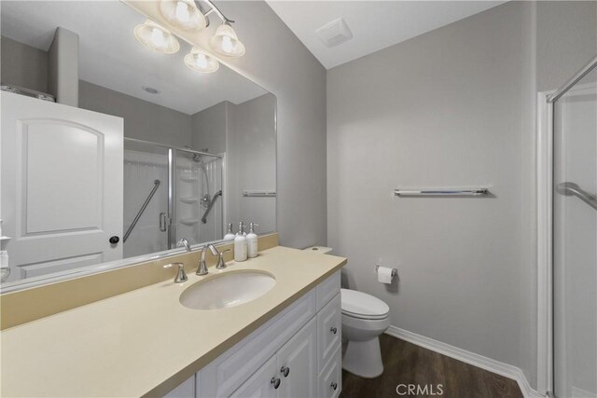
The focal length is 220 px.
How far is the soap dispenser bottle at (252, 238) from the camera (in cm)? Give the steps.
Endpoints: (250, 222), (253, 257)
Actual size ≈ 20.1 cm
Size in the image = √((253 − 250)² + (257 − 222)²) = 35 px
Distance = focal length × actual size ÷ size in the image = 220 × 20.1 ÷ 35 = 126.3 cm
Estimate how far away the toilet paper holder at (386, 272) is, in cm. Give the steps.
Endpoints: (376, 273), (397, 273)
Actual size ≈ 16.9 cm
Size in the image = 397 − 376 = 21 px
Distance = focal length × actual size ÷ size in the image = 220 × 16.9 ÷ 21 = 177.0 cm
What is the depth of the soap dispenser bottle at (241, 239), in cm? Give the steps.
Endpoints: (239, 221), (240, 261)
Actual size ≈ 21.5 cm
Size in the image = √((240 − 239)² + (261 − 221)²) = 40 px
Distance = focal length × actual size ÷ size in the image = 220 × 21.5 ÷ 40 = 118.2 cm
